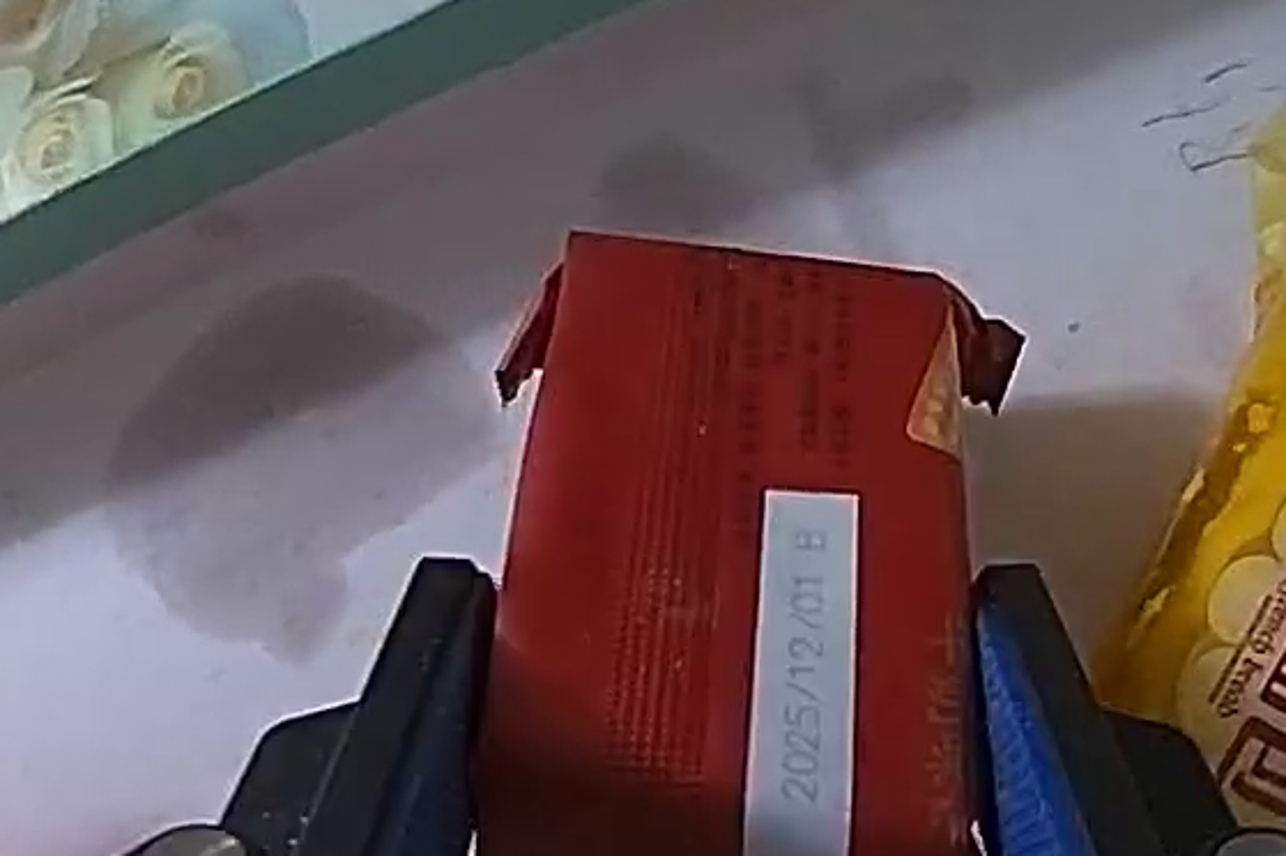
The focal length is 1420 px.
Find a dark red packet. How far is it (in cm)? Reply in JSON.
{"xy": [730, 613], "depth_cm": 11.0}
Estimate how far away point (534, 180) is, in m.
0.18
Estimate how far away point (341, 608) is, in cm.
16.5
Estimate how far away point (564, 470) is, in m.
0.12
